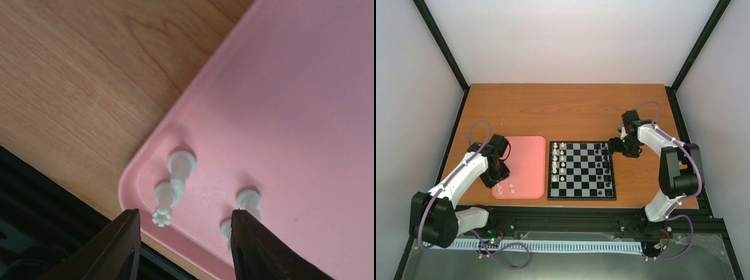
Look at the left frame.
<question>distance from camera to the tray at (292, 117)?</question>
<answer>About 5.2 inches</answer>
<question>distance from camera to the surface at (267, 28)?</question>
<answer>About 4.6 inches</answer>
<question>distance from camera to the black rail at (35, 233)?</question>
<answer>About 7.1 inches</answer>
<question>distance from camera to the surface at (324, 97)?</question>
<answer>About 5.0 inches</answer>
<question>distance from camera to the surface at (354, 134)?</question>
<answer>About 5.2 inches</answer>
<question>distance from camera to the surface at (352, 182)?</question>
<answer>About 5.6 inches</answer>
